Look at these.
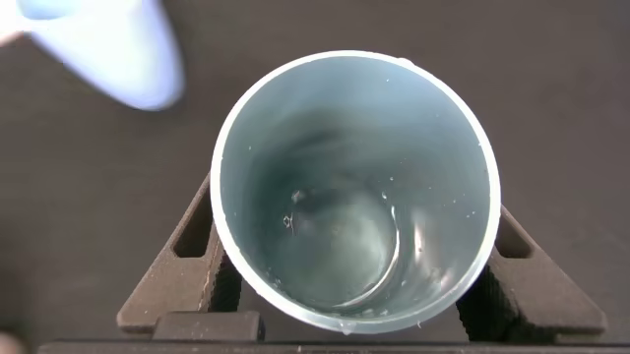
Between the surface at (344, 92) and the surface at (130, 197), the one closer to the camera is the surface at (344, 92).
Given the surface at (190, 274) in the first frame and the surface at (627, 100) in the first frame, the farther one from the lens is the surface at (627, 100) in the first frame.
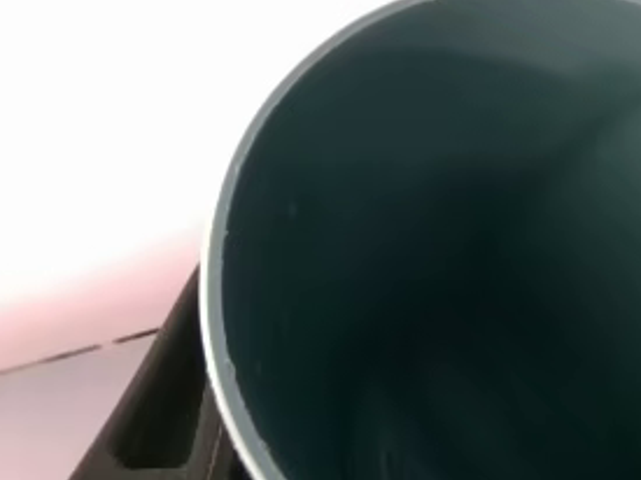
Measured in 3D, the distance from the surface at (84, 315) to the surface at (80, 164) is 4.9 inches.
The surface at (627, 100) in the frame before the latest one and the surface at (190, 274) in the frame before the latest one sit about 14.4 inches from each other.
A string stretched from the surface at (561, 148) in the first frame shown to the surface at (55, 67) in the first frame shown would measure 17.6 inches.
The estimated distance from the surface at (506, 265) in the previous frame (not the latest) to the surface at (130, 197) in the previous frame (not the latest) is 10.0 inches.
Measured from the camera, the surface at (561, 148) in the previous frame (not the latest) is 9.9 inches away.
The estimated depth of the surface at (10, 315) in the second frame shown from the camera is 16.6 inches.
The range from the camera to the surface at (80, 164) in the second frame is 13.7 inches.
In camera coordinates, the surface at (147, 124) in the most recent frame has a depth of 13.4 inches.
